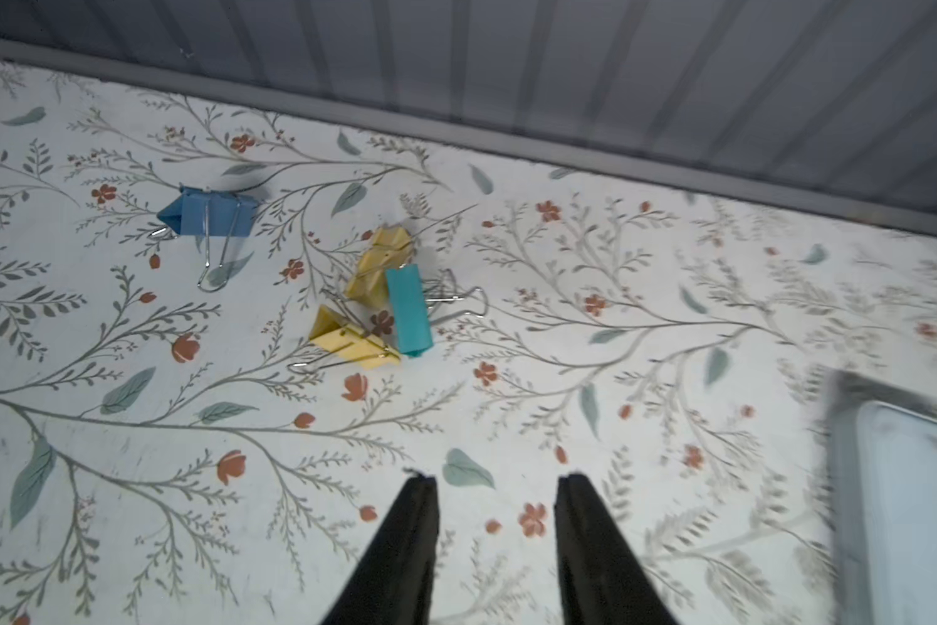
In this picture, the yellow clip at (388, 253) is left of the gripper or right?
left

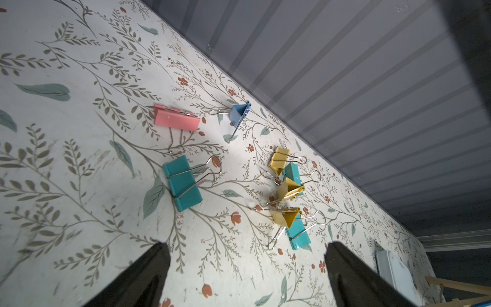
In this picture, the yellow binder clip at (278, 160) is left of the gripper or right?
right

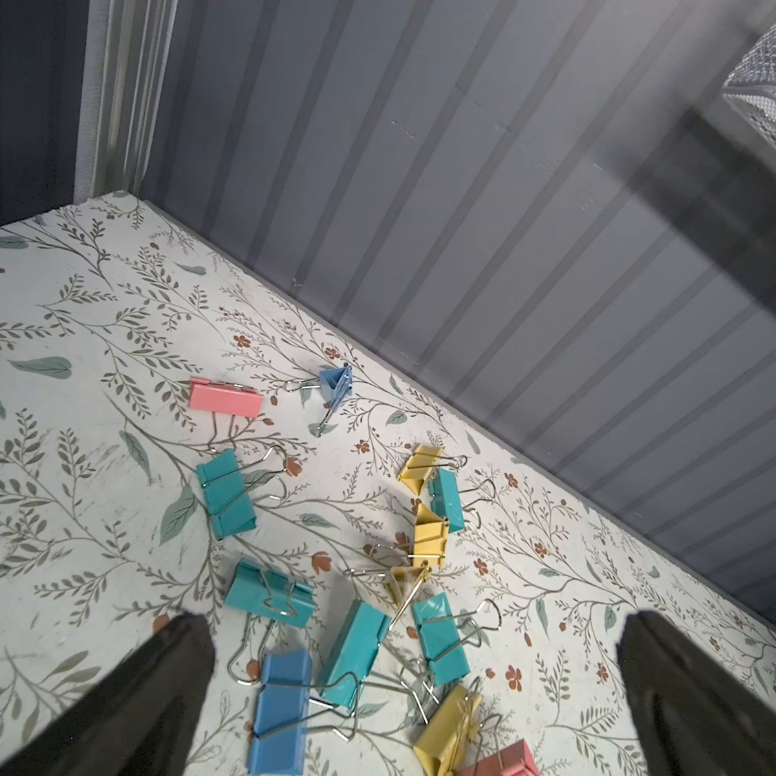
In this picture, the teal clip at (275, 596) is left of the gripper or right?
left

